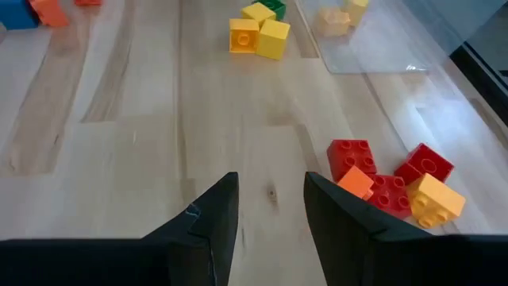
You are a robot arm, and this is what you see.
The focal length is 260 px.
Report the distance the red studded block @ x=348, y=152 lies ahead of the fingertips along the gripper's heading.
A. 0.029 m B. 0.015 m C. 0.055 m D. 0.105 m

D.

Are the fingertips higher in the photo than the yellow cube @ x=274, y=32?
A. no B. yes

A.

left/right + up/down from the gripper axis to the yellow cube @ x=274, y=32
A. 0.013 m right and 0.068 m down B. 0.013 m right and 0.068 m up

B.

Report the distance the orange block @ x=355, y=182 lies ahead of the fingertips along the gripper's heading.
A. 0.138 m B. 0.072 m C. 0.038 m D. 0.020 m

B.

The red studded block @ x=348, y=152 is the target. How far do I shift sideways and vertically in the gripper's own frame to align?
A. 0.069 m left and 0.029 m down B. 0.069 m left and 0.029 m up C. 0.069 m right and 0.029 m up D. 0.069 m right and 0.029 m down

D.

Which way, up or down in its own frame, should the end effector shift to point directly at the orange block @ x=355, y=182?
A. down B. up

A.

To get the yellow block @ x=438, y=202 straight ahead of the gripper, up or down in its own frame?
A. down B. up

A.

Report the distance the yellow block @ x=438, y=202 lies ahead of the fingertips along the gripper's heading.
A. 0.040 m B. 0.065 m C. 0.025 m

B.

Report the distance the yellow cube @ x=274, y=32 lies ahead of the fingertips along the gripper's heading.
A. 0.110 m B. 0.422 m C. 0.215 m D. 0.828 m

C.

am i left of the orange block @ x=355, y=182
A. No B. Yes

B.

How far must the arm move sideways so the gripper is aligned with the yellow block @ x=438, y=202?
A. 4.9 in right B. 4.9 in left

A.

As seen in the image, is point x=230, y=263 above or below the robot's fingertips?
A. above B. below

B.

